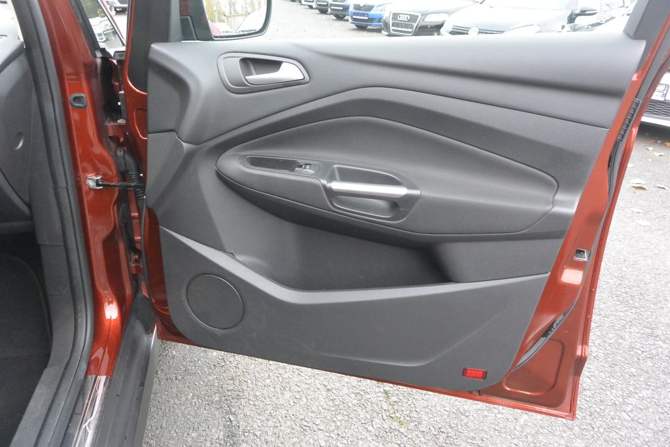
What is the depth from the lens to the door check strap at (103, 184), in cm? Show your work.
Edges: (85, 183), (142, 183)
Real span across the view ~ 13.0 cm
Apparent span = 142 - 85 = 57 px
Focal length ~ 500 px
Depth = focal length * real span / apparent span = 500 * 13.0 / 57 = 114.0 cm
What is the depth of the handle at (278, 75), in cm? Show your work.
Edges: (244, 77), (301, 69)
Real span across the view ~ 10.1 cm
Apparent span = sqrt((301 - 244)**2 + (77 - 69)**2) = 58 px
Depth = focal length * real span / apparent span = 500 * 10.1 / 58 = 87.1 cm
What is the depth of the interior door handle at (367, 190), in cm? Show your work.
Edges: (327, 187), (408, 193)
Real span across the view ~ 14.0 cm
Apparent span = sqrt((408 - 327)**2 + (193 - 187)**2) = 81 px
Depth = focal length * real span / apparent span = 500 * 14.0 / 81 = 86.4 cm
